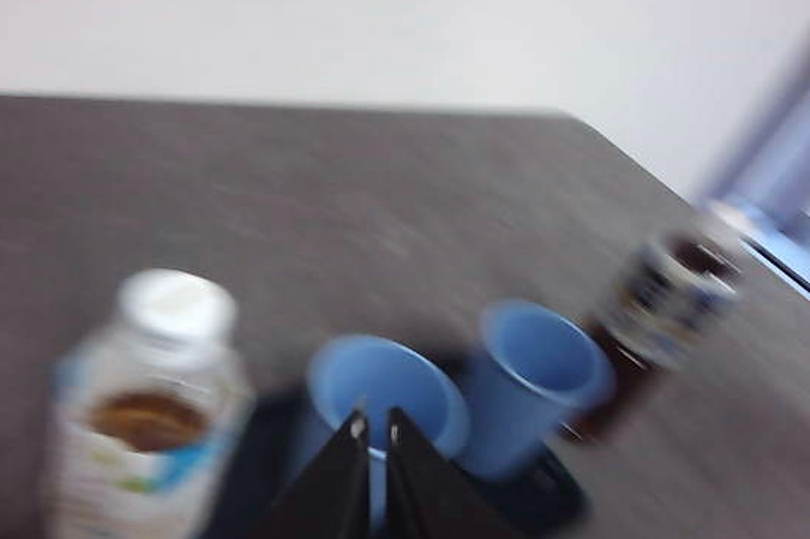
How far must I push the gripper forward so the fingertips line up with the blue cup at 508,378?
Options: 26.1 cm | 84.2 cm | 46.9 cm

26.1 cm

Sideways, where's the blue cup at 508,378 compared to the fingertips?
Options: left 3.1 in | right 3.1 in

right 3.1 in

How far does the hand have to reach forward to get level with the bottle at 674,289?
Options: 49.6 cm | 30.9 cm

30.9 cm

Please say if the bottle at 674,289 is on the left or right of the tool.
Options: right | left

right

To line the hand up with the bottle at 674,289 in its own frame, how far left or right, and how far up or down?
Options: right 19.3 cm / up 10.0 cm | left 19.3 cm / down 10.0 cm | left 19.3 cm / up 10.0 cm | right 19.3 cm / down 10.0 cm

right 19.3 cm / down 10.0 cm

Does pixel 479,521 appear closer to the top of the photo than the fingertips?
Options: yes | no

no

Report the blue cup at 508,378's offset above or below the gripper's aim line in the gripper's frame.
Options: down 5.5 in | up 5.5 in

down 5.5 in

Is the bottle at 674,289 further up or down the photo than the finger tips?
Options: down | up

up

